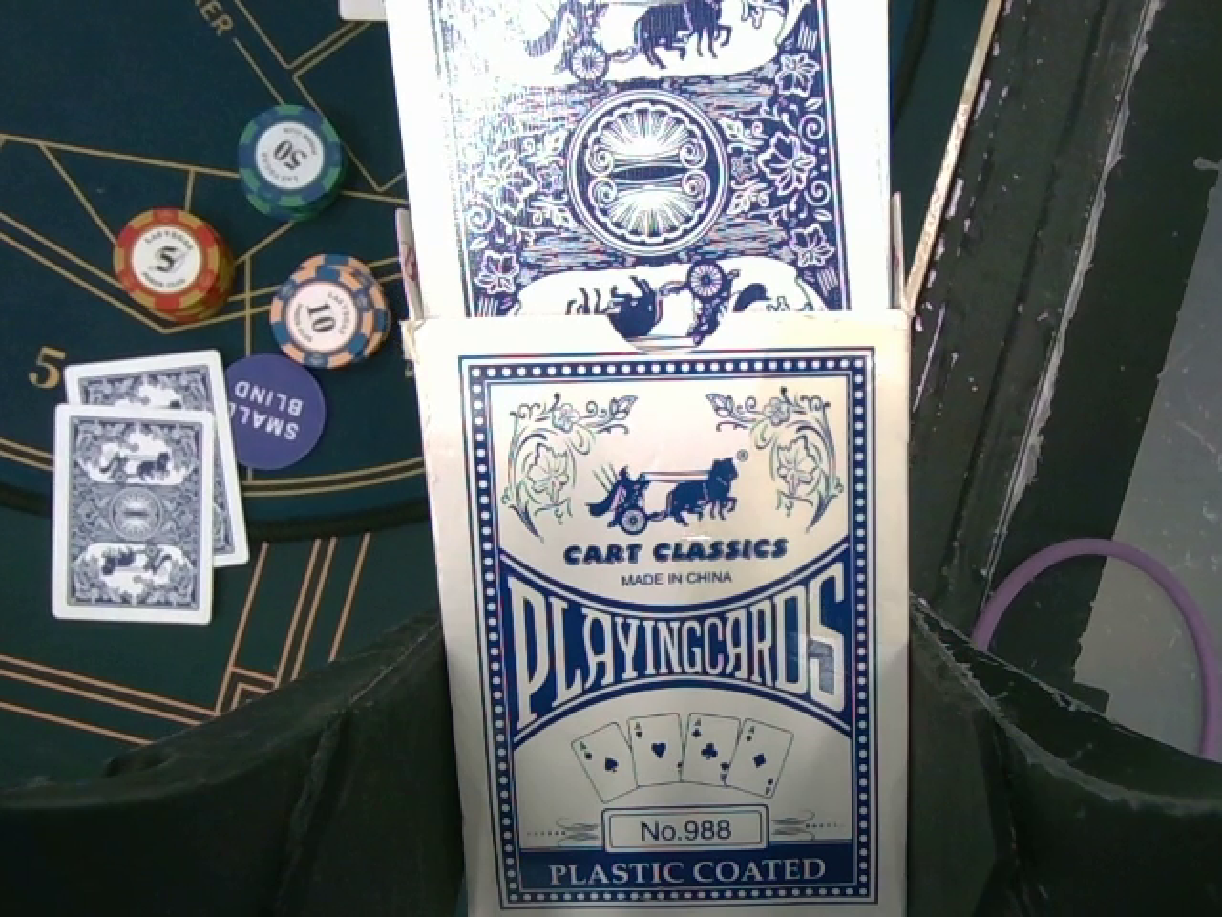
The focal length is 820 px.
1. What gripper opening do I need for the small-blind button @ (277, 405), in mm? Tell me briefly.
The width of the small-blind button @ (277, 405) is 38 millimeters.
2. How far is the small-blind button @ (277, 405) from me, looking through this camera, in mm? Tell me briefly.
From where the picture was taken, the small-blind button @ (277, 405) is about 333 millimeters away.
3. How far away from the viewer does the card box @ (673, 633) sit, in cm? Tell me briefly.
The z-distance from the camera to the card box @ (673, 633) is 11.0 centimeters.
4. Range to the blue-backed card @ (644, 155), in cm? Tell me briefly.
The distance from the camera to the blue-backed card @ (644, 155) is 10.8 centimeters.
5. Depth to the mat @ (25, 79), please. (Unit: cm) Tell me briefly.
The distance between the lens and the mat @ (25, 79) is 33.1 centimeters.
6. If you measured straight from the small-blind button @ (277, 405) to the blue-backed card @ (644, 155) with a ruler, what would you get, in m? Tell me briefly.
The estimated distance from the blue-backed card @ (644, 155) to the small-blind button @ (277, 405) is 0.286 meters.
